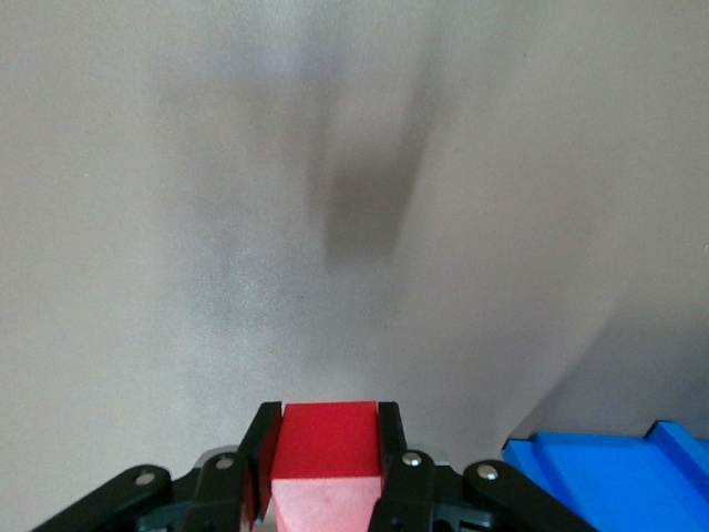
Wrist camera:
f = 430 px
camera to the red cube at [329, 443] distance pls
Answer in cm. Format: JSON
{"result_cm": 14.4}
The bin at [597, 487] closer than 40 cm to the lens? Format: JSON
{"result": true}
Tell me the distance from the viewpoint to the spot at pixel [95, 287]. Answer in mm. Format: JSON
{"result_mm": 220}
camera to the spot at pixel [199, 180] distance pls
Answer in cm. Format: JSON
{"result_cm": 20.1}
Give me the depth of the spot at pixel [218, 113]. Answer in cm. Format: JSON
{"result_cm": 18.8}
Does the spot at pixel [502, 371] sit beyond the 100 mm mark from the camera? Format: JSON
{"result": true}
